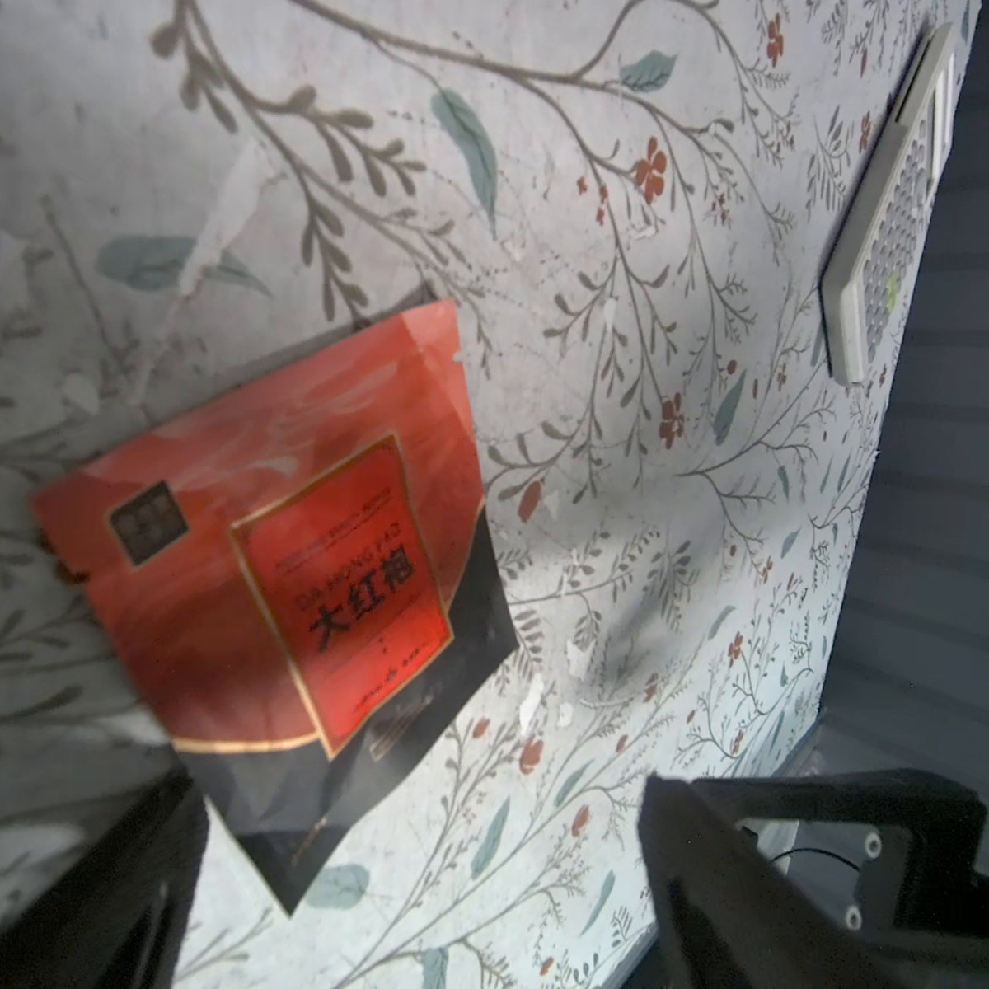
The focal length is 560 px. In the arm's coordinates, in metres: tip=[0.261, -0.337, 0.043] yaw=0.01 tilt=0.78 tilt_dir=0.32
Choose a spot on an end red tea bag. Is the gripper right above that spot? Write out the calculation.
End red tea bag: pixel (276, 541)
Going straight down, the gripper lands at: (338, 741)
Offset right in the image ≈ -0.011 m
Offset up in the image ≈ 0.042 m
Image right, in the arm's axes = (cos(yaw), sin(yaw)) = (cos(0.01), sin(0.01)) = (1.000, 0.010)
Image up, in the arm's axes = (-sin(yaw), cos(yaw)) = (-0.010, 1.000)
Move = offset right * image right + offset up * image up = -0.011 * (1.000, 0.010) + 0.042 * (-0.010, 1.000) = (-0.011, 0.042) m
Target = tip + move = (0.261, -0.337) + (-0.011, 0.042) = (0.250, -0.295) m
Length of the move = sqrt((-0.011)^2 + 0.042^2) = 0.043 m
Lined up (within 0.02 m)? 0.043 >= 0.02, so no
